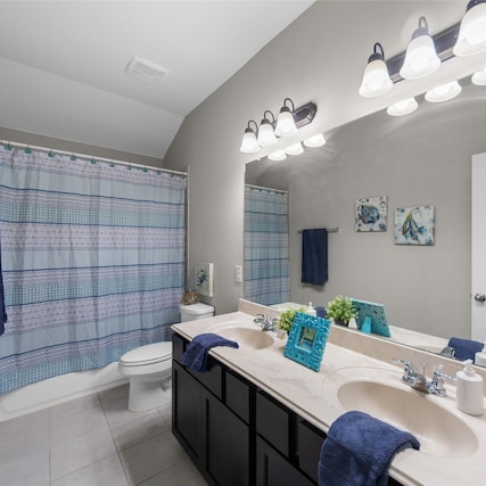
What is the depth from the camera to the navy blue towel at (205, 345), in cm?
140.7
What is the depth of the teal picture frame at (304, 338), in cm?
124.8
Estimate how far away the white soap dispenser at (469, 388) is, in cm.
85.5
